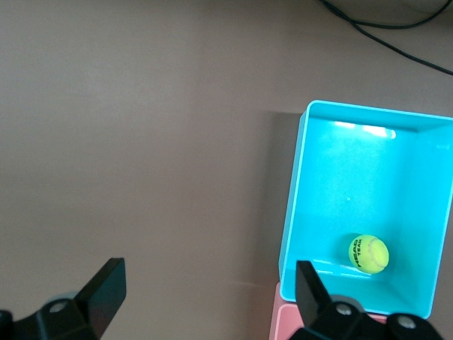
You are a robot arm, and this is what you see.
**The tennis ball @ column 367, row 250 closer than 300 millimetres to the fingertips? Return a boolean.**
false

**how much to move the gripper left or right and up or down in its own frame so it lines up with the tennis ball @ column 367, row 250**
244 millimetres right, 128 millimetres down

